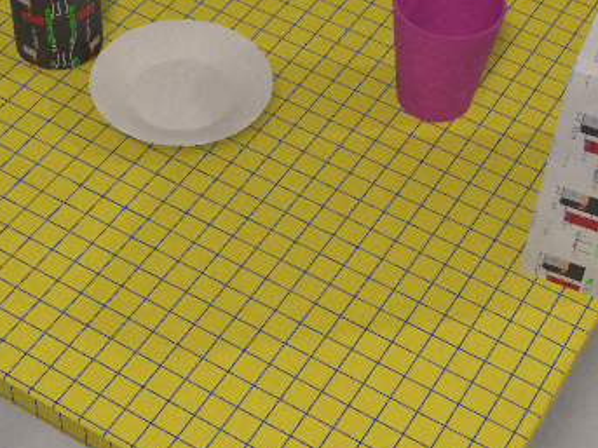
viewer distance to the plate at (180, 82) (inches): 46.0
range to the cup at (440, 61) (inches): 43.0
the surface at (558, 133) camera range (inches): 37.2
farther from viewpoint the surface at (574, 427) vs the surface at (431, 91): surface at (574, 427)
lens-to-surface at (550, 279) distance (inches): 41.4
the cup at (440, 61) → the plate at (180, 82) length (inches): 8.7
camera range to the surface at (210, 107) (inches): 45.3
